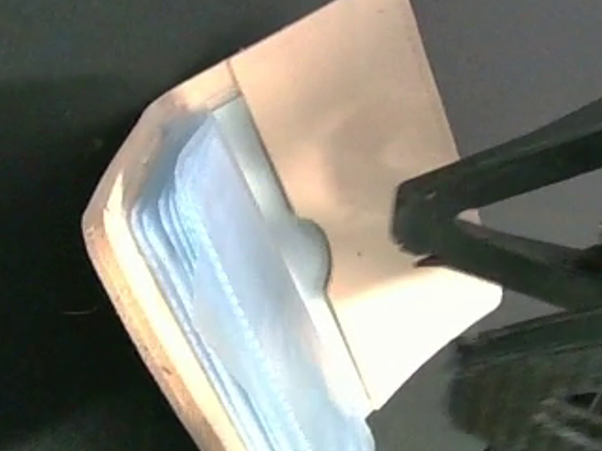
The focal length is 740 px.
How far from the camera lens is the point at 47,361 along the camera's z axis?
0.434ft

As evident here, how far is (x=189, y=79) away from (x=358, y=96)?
0.144ft

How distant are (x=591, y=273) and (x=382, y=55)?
74 mm

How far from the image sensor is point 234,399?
10.6 centimetres

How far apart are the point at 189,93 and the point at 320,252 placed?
5.4 cm

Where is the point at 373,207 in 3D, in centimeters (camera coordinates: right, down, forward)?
(1.9, -0.4, 19.5)

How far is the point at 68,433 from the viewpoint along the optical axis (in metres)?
0.134

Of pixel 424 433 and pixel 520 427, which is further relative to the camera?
pixel 424 433

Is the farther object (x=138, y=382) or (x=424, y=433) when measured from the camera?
(x=424, y=433)

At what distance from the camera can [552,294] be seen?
0.183 metres

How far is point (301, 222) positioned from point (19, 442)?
0.289 feet

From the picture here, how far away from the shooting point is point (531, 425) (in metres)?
0.121

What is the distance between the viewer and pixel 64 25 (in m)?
0.144

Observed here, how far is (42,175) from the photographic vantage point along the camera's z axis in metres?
0.136

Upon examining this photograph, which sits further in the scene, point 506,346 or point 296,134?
point 296,134

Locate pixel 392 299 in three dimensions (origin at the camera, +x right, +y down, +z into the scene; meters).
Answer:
(0.025, 0.020, 0.202)

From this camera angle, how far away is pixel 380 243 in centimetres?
19.8
